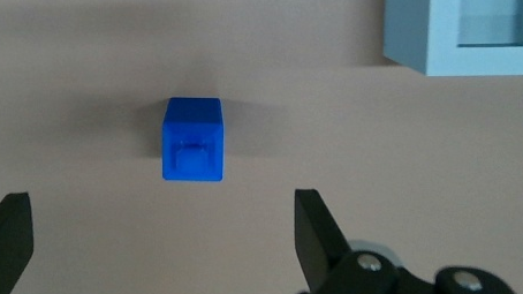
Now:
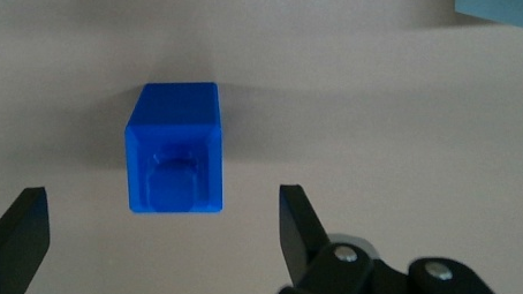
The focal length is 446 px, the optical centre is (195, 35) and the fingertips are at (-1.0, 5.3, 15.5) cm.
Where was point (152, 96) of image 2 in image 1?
[176, 105]
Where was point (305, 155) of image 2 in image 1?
[281, 151]
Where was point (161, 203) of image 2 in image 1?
[184, 172]
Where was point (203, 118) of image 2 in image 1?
[212, 119]
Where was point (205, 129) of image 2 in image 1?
[214, 126]
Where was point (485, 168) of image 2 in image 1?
[404, 165]
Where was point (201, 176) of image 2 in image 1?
[209, 156]
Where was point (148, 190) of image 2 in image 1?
[176, 163]
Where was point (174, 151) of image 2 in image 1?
[194, 139]
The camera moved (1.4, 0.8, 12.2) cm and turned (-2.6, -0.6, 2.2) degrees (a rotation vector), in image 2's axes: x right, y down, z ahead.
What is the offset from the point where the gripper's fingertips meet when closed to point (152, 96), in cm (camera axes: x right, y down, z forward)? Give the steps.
In image 1: (176, 105)
Lens distortion: small
Without the rotation = (176, 105) rotated by (2.6, 0.6, -2.2) degrees = (183, 85)
Shift in x = 183 - 152 = 31 px
Pixels from centre = 183 - 195 = -12 px
Depth = (focal length * move right - pixels from centre * move ahead) / shift = (446 * 1.4 - (-12) * 12.2) / 31 = (624.4 - (-146.4)) / 31 = 770.8 / 31 = 24.9 cm
Right of the camera = (x - centre x) * depth / focal length = (152 - 195) * 24.9 / 446 = -2.4 cm
Down from the camera = (y - centre y) * depth / focal length = (96 - 35) * 24.9 / 446 = 3.4 cm
From the fingertips = (right, down, depth) - fingertips = (-2.4, 3.4, 24.9) - (-1.0, 5.3, 15.5) = (-1.4, -1.9, 9.4) cm
Between the fingers? no
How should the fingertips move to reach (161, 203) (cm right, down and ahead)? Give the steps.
In image 1: (184, 172)
Lens distortion: small
Without the rotation = (184, 172) rotated by (2.6, 0.6, -2.2) degrees = (194, 150)
Shift in y = 150 - 203 = -53 px
Pixels from centre = 150 - 35 = 115 px
Depth = (focal length * move down - pixels from centre * move ahead) / shift = (446 * 0.8 - 115 * 12.2) / (-53) = (356.8 - 1403) / (-53) = -1046.2 / (-53) = 19.7 cm
Right of the camera = (x - centre x) * depth / focal length = (161 - 195) * 19.7 / 446 = -1.5 cm
Down from the camera = (y - centre y) * depth / focal length = (203 - 35) * 19.7 / 446 = 7.4 cm
From the fingertips = (right, down, depth) - fingertips = (-1.5, 7.4, 19.7) - (-1.0, 5.3, 15.5) = (-0.5, 2.1, 4.2) cm
Between the fingers? no
